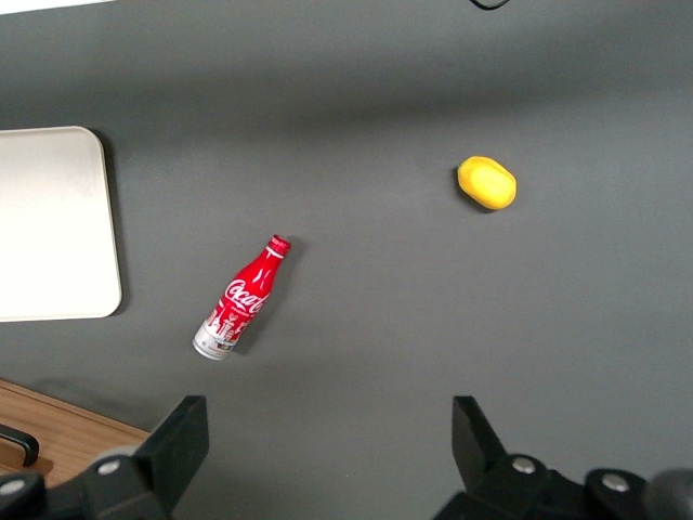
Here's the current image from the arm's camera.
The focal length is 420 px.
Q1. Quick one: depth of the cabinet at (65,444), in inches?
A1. Seen from the camera, the cabinet at (65,444) lies at a depth of 21.8in.

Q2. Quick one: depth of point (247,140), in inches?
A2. Seen from the camera, point (247,140) lies at a depth of 22.3in.

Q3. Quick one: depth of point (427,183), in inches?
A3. Seen from the camera, point (427,183) lies at a depth of 22.4in.

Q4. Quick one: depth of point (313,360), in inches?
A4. Seen from the camera, point (313,360) lies at a depth of 23.9in.

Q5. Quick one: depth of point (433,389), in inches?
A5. Seen from the camera, point (433,389) lies at a depth of 24.0in.

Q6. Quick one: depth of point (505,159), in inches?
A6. Seen from the camera, point (505,159) lies at a depth of 22.1in.

